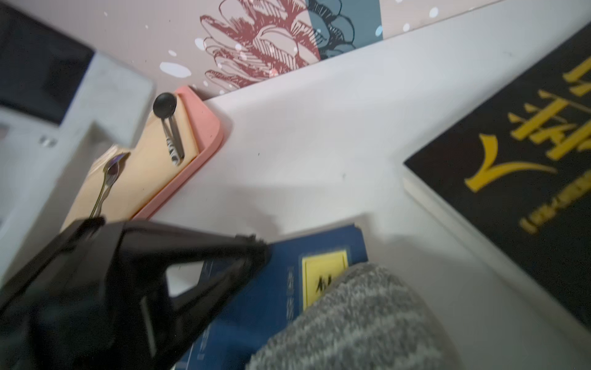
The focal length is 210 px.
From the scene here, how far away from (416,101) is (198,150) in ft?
0.70

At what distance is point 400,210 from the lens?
11.6cm

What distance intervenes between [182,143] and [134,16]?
161mm

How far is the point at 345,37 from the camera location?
0.735 ft

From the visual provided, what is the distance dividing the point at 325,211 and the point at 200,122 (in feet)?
0.65

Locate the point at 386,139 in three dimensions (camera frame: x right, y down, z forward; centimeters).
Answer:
(6.7, -3.0, 14.8)

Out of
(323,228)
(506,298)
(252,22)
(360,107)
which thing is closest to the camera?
(506,298)

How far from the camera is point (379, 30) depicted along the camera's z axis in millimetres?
213

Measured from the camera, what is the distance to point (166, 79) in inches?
12.29

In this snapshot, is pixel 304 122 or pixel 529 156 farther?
pixel 304 122

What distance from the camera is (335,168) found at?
0.15 meters

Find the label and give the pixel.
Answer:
(322, 272)

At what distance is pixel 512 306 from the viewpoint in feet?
0.26

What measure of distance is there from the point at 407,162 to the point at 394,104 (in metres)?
0.08

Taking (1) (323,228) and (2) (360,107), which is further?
(2) (360,107)

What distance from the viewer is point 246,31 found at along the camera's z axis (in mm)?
241

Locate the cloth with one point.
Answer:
(358, 320)

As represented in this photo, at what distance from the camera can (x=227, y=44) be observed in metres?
0.26

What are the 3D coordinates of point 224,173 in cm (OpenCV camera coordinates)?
(-6.6, -1.0, 20.4)
